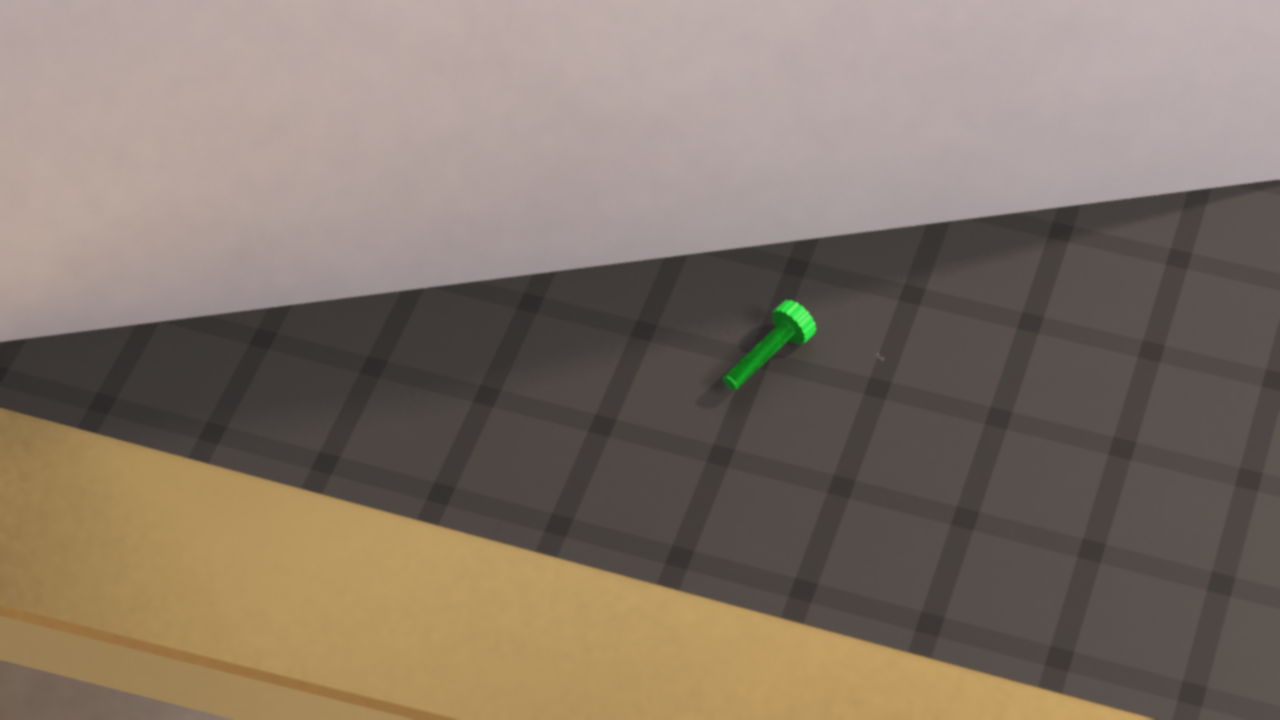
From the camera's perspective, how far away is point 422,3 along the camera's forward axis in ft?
2.200

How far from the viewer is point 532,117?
0.708m

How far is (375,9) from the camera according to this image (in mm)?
670

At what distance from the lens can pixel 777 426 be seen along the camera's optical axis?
724mm

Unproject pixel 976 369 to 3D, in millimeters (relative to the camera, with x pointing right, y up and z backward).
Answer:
(91, -3, -731)

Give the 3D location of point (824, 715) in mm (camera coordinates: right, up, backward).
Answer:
(46, -88, -671)

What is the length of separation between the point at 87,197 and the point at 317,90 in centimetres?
7.2

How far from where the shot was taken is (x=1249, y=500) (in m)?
0.701

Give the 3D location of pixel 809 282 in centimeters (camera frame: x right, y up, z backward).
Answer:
(4.7, 2.2, -75.2)

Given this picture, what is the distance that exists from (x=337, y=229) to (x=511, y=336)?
5.6 cm

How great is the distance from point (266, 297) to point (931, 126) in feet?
0.622

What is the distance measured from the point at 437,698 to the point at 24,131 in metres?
0.178

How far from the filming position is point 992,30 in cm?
70.2

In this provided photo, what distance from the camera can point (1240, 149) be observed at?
0.752m

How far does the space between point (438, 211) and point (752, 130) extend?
88mm

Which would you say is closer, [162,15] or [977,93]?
[162,15]

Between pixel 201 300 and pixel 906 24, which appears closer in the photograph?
pixel 906 24

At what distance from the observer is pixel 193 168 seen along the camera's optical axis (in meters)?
0.709

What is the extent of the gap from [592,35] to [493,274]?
9.7cm

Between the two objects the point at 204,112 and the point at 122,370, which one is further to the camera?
the point at 122,370

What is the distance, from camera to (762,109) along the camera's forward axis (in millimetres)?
716
